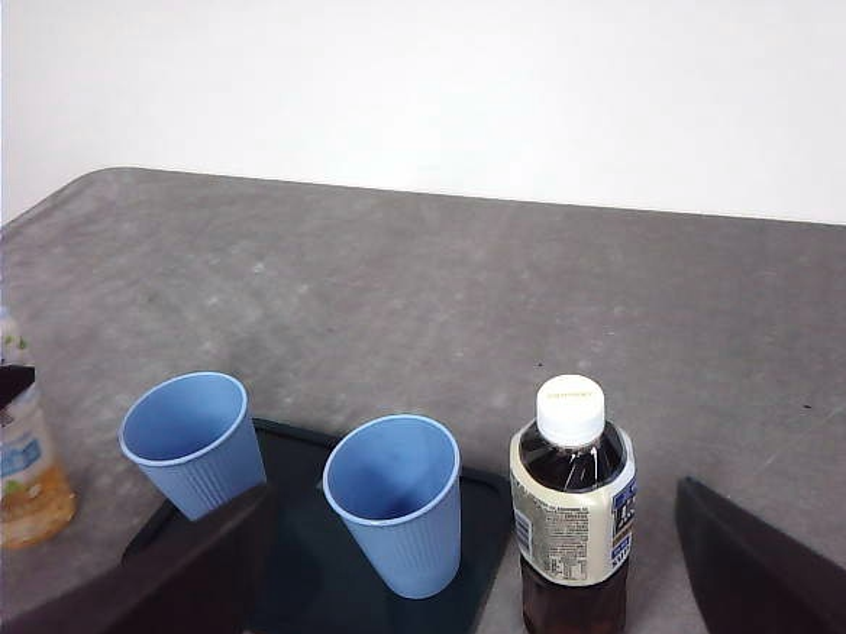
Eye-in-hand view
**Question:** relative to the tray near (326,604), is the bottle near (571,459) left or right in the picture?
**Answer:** right

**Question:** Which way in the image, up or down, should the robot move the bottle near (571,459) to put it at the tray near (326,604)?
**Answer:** down

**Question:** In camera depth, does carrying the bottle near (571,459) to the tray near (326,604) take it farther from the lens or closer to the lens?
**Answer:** farther

